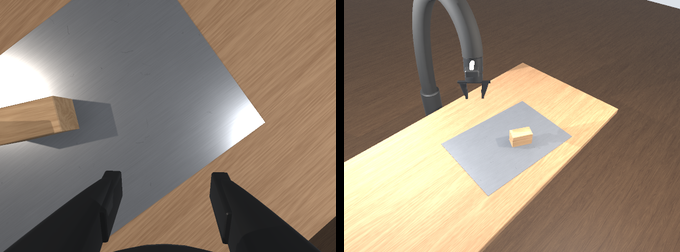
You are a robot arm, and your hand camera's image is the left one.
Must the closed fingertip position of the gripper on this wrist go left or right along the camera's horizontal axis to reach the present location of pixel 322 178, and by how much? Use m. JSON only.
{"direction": "right", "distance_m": 0.233}

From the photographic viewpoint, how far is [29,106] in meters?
0.262

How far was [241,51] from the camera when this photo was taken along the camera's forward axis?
31.7 cm

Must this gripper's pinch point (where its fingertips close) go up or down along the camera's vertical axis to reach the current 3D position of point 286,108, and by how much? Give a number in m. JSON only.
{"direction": "up", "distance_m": 0.058}

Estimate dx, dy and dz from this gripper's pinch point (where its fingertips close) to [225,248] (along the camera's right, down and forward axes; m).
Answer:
(0.089, 0.154, 0.214)

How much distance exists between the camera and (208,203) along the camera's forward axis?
0.328 meters

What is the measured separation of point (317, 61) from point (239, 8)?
13.8cm

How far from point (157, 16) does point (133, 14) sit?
3.5 centimetres

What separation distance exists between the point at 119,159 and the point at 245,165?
18.7 cm

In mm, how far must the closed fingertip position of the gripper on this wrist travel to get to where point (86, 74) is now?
253

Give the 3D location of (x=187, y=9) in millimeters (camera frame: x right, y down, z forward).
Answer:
(28, -168, 314)

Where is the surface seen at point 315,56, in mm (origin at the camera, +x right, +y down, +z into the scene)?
(215, -101, 319)

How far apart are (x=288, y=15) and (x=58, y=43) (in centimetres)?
33.3

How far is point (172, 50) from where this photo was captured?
31.5cm

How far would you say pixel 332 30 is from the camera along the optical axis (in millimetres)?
317

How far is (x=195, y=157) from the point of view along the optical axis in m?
0.323

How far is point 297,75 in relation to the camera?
320 millimetres

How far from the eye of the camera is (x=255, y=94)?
1.052 ft

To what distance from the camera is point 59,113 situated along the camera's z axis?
0.269 m

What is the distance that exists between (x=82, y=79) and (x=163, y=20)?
0.145 meters

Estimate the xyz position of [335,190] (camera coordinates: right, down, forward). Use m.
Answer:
(0.253, 0.097, 0.329)

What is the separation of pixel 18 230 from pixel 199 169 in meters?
0.287
